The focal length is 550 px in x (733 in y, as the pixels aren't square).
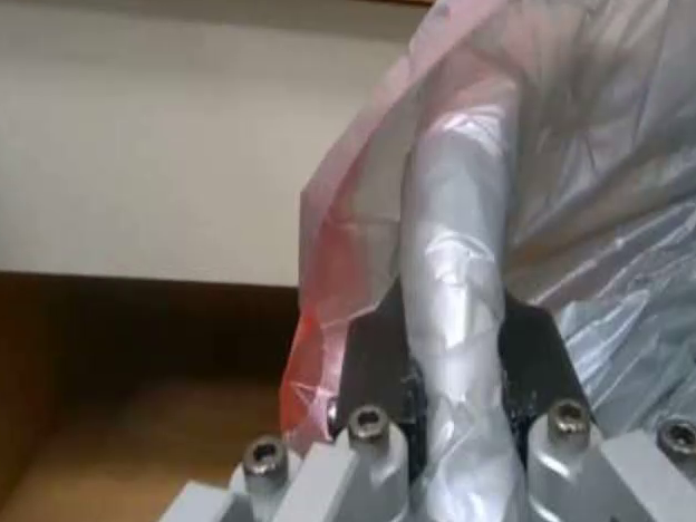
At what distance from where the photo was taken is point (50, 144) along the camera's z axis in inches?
13.86

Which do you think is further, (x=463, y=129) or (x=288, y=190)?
(x=288, y=190)

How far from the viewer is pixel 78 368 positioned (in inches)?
25.35

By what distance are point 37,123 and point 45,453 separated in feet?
1.078

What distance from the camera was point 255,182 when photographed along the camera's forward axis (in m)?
0.360

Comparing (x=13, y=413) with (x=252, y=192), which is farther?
(x=13, y=413)

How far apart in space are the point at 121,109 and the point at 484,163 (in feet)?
0.904

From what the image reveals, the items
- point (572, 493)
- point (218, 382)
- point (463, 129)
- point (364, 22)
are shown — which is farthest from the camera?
point (218, 382)

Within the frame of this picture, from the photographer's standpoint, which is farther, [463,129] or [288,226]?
[288,226]

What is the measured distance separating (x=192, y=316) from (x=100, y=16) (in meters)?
0.473

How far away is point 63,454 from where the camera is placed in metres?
0.577

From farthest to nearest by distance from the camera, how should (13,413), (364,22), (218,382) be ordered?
(218,382)
(13,413)
(364,22)

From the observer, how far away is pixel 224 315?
76.9cm

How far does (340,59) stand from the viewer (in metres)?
0.330

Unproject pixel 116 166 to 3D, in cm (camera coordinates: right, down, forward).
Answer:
(-14.5, -4.5, 35.7)

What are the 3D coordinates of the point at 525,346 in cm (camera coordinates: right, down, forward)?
(4.0, 1.4, 11.8)

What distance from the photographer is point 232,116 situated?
0.345 metres

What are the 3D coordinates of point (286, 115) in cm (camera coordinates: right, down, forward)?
(-3.8, -6.8, 34.4)

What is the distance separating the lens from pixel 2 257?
37.8 cm

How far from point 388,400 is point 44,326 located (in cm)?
55.8

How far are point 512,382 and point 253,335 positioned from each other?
659mm

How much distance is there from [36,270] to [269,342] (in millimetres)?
381

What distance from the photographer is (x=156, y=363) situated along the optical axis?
2.272ft
